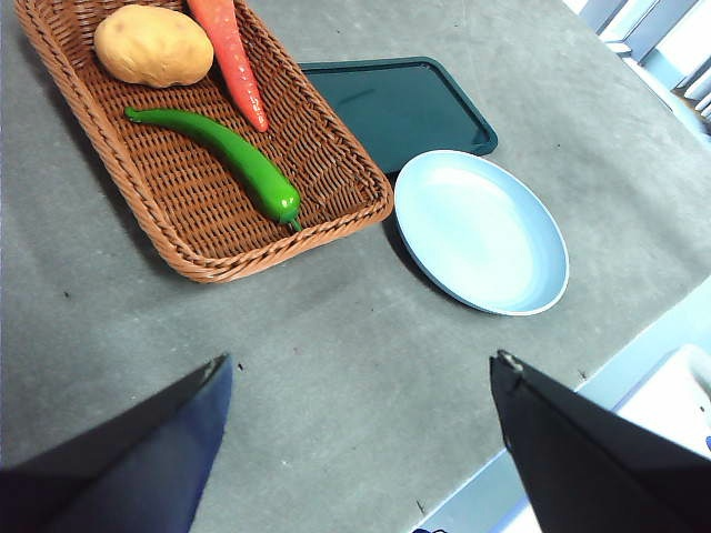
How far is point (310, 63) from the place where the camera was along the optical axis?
0.568 meters

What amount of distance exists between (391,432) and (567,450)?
0.960ft

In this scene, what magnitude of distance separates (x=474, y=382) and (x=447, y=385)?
0.092ft

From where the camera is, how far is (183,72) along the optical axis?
16.91 inches

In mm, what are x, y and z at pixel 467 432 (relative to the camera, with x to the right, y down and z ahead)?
(81, 130, 397)

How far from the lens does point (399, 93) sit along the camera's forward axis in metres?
0.606

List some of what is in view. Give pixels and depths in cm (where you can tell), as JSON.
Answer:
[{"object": "pepper", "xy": [228, 154], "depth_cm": 40.7}, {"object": "dark green tray", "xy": [400, 104], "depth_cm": 59.4}, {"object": "orange carrot", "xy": [230, 56], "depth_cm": 44.7}, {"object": "brown wicker basket", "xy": [189, 239]}]

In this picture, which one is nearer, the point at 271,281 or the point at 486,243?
the point at 271,281

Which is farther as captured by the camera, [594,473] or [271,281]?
[271,281]

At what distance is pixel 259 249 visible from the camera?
33.4cm

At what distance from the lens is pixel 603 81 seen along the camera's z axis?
86.2 centimetres

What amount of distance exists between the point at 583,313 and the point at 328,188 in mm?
299

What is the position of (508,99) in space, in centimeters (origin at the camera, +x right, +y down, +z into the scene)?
(20.1, -23.5, 70.6)

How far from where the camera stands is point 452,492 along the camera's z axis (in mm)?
366

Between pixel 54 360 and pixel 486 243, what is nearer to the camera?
pixel 54 360

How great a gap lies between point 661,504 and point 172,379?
1.031ft

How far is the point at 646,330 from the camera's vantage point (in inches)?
21.78

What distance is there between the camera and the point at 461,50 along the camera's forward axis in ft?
2.395
